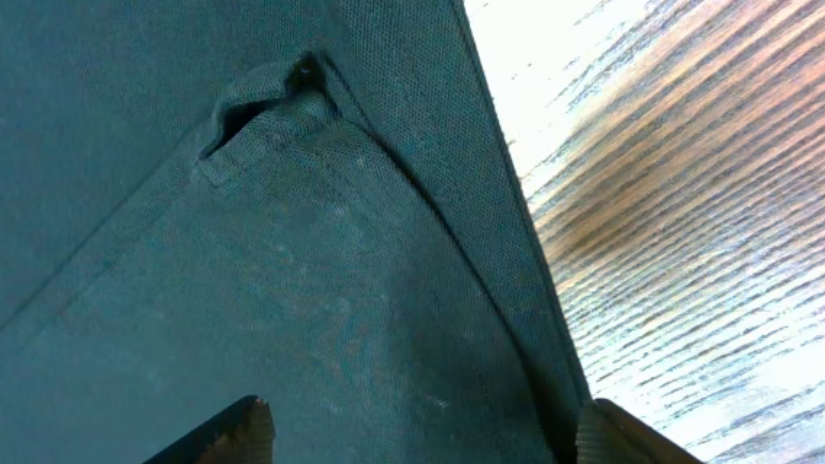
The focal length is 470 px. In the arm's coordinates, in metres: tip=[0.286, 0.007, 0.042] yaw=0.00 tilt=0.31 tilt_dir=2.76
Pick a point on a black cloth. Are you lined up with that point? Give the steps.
Black cloth: at (277, 251)
Where the gripper would land: (473, 315)
Gap right in the image ~ -0.067 m
Gap up in the image ~ 0.013 m
Image right, in the arm's axes = (cos(yaw), sin(yaw)) = (cos(0.00), sin(0.00)) = (1.000, 0.000)
Image up, in the arm's axes = (-sin(yaw), cos(yaw)) = (0.000, 1.000)
Move = gap right * image right + gap up * image up = -0.067 * (1.000, 0.000) + 0.013 * (0.000, 1.000) = (-0.067, 0.013) m
Goal = tip + move = (0.286, 0.007) + (-0.067, 0.013) = (0.219, 0.020) m
Distance to move = sqrt((-0.067)**2 + 0.013**2) = 0.068 m
Lined up (within 0.02 m)? 0.068 >= 0.02, so no
